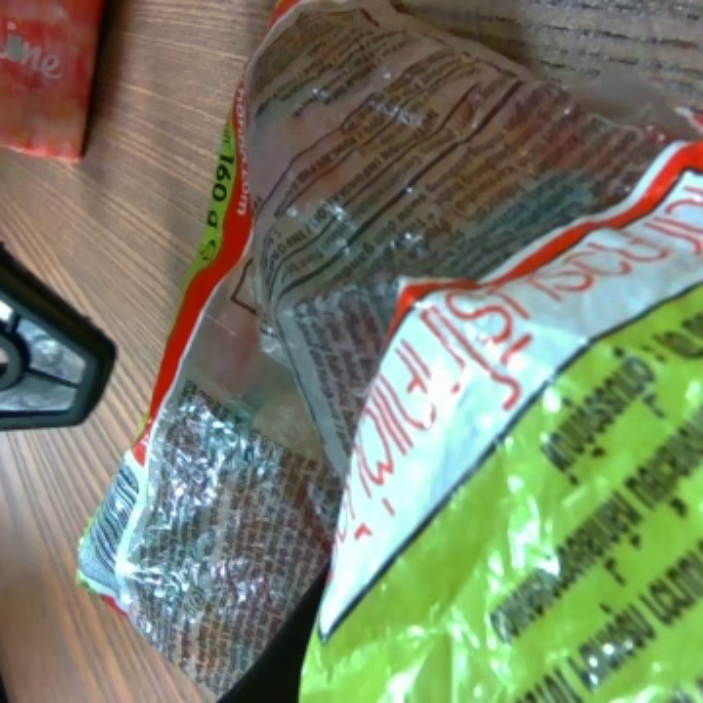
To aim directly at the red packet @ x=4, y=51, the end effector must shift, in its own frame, up.
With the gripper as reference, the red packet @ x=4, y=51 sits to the left.
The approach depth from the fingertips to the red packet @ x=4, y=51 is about 14.6 centimeters.
